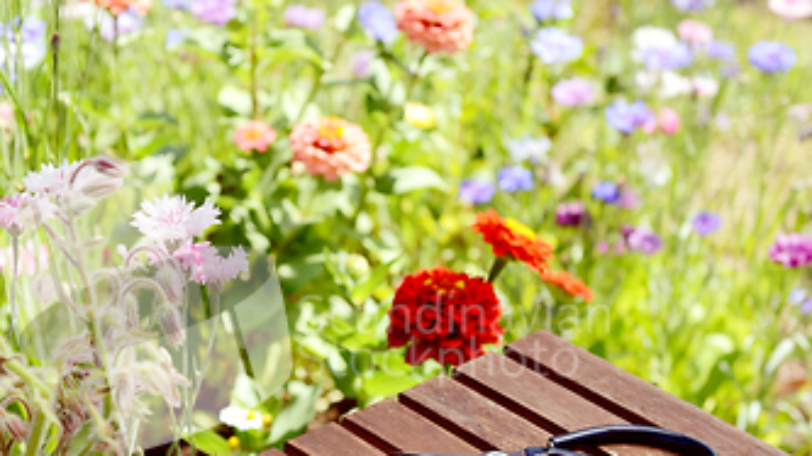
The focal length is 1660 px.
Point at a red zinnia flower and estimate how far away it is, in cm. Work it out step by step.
Pixel: (445, 318)
Endpoints: (391, 323), (498, 313)
Size in the image = √((498 - 391)² + (323 - 313)²) = 107 px
Actual size ≈ 7.0 cm
Distance = focal length · actual size / size in the image = 1660 · 7.0 / 107 = 108.6 cm
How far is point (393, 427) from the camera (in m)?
0.858
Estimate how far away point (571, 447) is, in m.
0.848
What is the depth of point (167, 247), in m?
0.843
